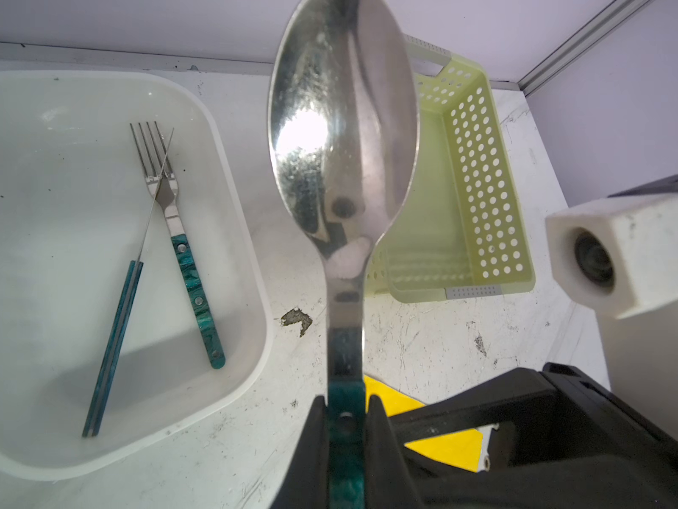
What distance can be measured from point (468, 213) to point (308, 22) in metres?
0.392

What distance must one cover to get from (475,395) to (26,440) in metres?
0.245

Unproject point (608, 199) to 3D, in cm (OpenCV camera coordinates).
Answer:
(9.0, -1.7, 9.2)

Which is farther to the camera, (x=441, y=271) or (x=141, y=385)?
(x=441, y=271)

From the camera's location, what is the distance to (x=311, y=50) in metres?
0.076

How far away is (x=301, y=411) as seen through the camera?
0.915 feet

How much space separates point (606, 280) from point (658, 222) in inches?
0.89

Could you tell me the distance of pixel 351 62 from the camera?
0.256 ft

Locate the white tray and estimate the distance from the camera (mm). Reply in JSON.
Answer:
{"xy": [36, 220], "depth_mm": 233}

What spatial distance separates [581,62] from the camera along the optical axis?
0.529 m

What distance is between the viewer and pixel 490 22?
42.4 cm

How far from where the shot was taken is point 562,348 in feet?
1.469

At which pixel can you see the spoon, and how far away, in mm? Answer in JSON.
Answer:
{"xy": [341, 146], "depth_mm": 85}

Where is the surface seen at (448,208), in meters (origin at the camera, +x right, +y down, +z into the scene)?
(0.162, -0.063, 0.415)

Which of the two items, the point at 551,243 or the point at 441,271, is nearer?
the point at 551,243

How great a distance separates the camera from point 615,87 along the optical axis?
497mm

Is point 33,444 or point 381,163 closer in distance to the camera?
point 381,163

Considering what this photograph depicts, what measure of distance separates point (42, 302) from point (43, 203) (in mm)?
74

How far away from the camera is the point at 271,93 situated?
78 mm
